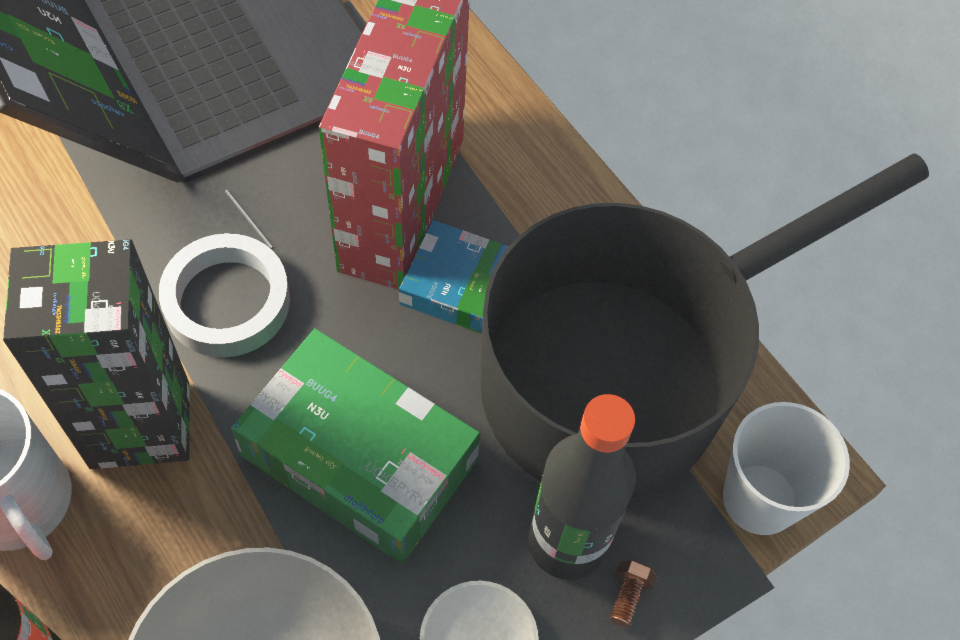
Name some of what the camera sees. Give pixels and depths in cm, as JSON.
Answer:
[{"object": "box", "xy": [394, 134], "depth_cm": 83.6}]

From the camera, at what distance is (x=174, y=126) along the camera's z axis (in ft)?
3.481

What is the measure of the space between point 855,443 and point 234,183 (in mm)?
1220

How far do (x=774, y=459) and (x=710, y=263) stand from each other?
159mm

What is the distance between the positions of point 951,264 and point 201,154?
147.0 cm

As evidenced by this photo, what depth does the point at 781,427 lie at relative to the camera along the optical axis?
35.24 inches

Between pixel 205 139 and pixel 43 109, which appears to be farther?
pixel 205 139

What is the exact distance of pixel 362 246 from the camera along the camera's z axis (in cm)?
96.2

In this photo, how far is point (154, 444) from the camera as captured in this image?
894mm

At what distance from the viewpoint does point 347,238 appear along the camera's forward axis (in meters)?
0.958

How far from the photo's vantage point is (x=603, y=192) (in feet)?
3.485

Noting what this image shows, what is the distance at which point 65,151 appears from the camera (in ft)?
3.477

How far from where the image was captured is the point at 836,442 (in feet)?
2.838

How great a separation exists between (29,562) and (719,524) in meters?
0.515

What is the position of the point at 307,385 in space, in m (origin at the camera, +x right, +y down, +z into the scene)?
(-0.129, 0.049, 0.901)

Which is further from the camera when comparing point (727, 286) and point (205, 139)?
point (205, 139)

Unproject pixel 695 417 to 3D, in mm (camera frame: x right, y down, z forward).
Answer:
(171, 77, 958)

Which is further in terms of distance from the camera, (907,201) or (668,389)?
(907,201)
